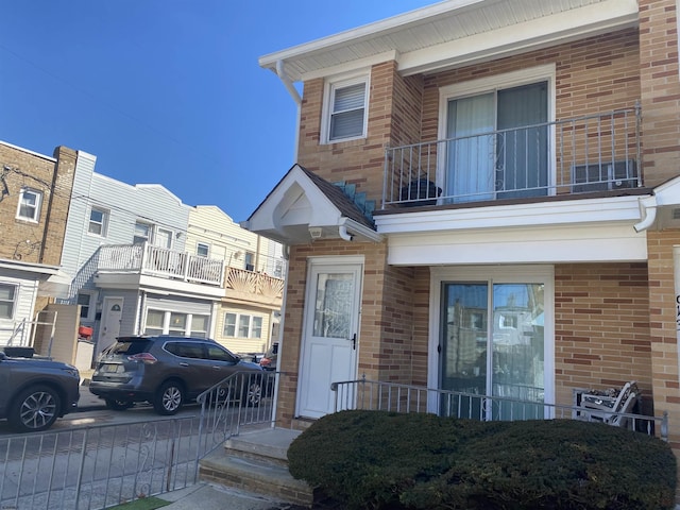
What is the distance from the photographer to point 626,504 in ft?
11.1

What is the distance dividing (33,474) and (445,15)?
762 centimetres

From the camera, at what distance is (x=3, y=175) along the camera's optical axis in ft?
56.2

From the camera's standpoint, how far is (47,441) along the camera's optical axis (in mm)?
7867

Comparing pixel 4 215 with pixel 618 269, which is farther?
pixel 4 215

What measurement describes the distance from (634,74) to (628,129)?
74 centimetres

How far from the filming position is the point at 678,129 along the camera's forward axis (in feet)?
18.0

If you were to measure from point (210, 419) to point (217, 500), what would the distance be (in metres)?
5.46

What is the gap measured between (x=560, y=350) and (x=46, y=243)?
58.0 feet

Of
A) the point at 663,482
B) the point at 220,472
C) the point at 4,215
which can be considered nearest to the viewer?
the point at 663,482

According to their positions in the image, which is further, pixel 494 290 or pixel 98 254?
pixel 98 254

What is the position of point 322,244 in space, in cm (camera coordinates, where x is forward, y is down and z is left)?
(746, -15, 25)

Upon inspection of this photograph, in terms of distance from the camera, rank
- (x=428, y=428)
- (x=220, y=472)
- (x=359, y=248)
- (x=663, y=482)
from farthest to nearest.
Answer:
1. (x=359, y=248)
2. (x=220, y=472)
3. (x=428, y=428)
4. (x=663, y=482)

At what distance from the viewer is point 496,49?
275 inches

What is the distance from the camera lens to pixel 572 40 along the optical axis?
269 inches

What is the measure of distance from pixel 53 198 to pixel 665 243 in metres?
19.0

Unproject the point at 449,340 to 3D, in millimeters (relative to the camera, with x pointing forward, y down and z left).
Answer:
(7371, 1215, -1562)

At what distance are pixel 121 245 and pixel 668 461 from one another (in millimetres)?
19182

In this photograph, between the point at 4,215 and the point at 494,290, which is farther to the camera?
the point at 4,215

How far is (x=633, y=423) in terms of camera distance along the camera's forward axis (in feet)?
16.2

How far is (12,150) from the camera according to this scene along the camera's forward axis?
17344 mm

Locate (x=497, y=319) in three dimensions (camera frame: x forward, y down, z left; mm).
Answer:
(7043, 872, -2141)

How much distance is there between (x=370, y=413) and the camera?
5262 millimetres
